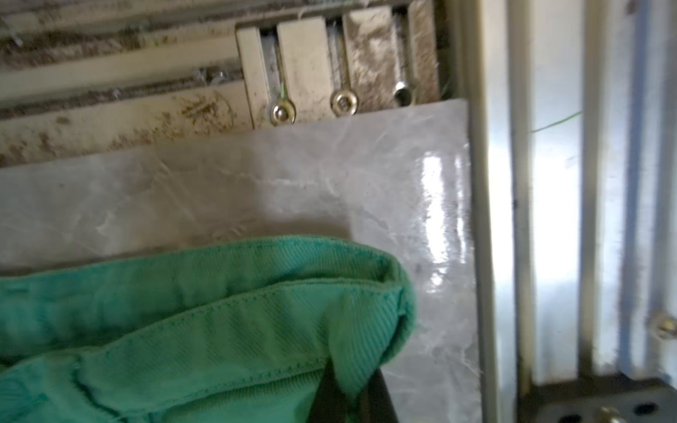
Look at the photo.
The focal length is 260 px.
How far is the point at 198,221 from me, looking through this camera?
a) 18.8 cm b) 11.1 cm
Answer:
b
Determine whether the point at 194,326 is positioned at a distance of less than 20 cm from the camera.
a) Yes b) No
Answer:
a
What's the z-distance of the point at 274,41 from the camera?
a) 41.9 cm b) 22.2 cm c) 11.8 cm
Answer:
c
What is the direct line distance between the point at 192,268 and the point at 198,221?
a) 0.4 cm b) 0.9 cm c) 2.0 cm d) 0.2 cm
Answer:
c
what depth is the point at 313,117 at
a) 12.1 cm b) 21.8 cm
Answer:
a
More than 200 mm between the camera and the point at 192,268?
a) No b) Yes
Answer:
a
